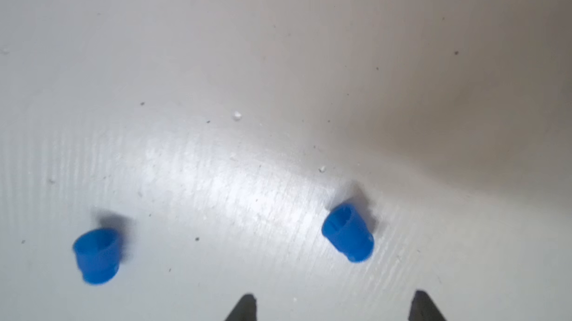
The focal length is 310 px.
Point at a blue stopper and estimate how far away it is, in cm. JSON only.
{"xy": [346, 231], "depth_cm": 12.7}
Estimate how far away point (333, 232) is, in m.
0.128
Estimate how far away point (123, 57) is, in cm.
12.4
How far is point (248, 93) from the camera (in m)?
0.128
